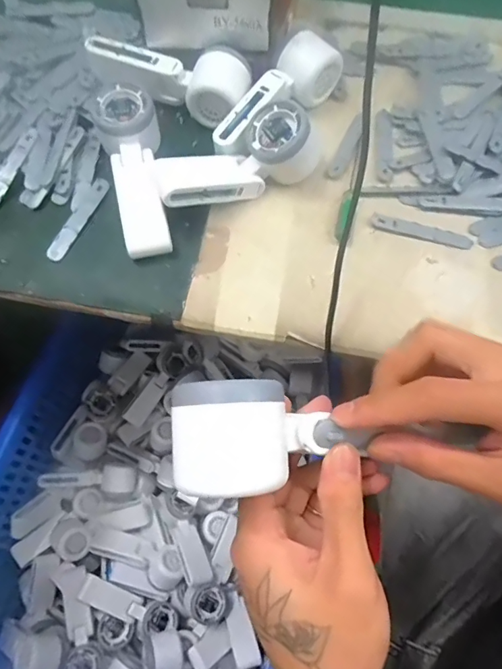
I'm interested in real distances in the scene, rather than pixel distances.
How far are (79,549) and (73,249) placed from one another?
1.812 ft

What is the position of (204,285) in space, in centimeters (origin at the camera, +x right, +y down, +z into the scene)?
(-4.2, -4.3, 40.9)

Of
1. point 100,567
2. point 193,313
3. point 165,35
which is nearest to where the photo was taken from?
point 193,313

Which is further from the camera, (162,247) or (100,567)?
(100,567)

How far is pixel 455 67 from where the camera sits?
50.6 centimetres

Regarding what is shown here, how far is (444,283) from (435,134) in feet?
0.539

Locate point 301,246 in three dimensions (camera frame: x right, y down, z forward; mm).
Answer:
(47, -81, 424)

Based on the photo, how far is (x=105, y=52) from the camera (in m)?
0.448

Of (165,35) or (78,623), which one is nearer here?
(165,35)

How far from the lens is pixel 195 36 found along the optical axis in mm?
441

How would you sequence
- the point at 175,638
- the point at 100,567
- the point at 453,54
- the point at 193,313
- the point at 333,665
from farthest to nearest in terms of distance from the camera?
the point at 100,567, the point at 175,638, the point at 453,54, the point at 193,313, the point at 333,665

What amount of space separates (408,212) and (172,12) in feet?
0.933

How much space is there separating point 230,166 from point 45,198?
179 mm

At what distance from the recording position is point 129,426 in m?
0.851

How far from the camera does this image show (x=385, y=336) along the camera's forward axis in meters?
0.390

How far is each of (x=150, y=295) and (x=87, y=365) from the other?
0.531 meters

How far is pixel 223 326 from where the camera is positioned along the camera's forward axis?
396mm

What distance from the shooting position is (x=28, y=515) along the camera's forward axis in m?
0.754

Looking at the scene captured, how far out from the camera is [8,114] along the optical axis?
1.471 ft

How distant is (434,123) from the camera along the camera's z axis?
470mm

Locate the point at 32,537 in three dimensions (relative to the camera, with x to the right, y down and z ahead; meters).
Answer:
(-0.364, 0.338, 0.769)

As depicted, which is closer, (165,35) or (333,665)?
(333,665)

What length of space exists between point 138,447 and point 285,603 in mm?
695
